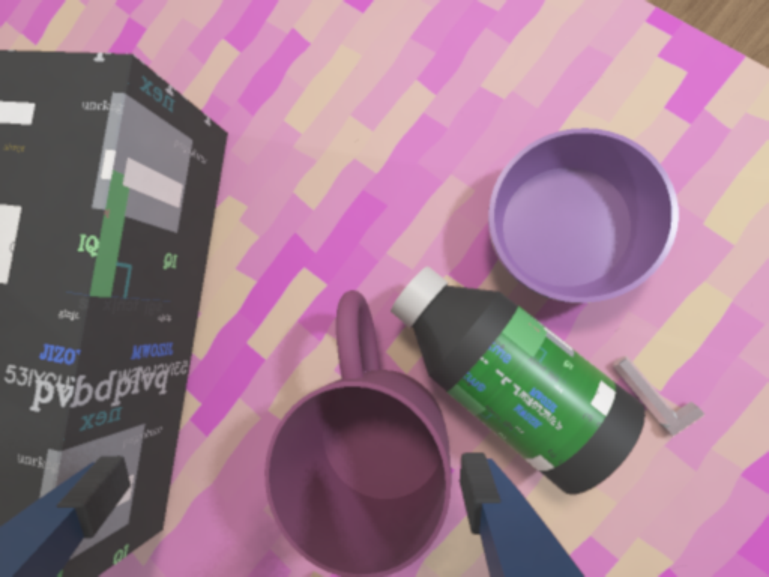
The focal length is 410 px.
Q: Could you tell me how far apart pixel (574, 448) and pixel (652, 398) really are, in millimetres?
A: about 68 millimetres
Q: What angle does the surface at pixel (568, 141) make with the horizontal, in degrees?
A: about 83 deg
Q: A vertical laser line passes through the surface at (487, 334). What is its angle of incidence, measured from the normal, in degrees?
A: about 14 deg
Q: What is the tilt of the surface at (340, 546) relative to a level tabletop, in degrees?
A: about 89 deg
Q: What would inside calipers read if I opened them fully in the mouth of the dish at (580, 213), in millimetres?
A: about 79 millimetres
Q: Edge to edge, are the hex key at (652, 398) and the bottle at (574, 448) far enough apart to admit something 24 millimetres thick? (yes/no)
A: no
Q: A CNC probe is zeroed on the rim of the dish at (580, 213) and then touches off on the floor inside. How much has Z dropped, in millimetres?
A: about 26 millimetres
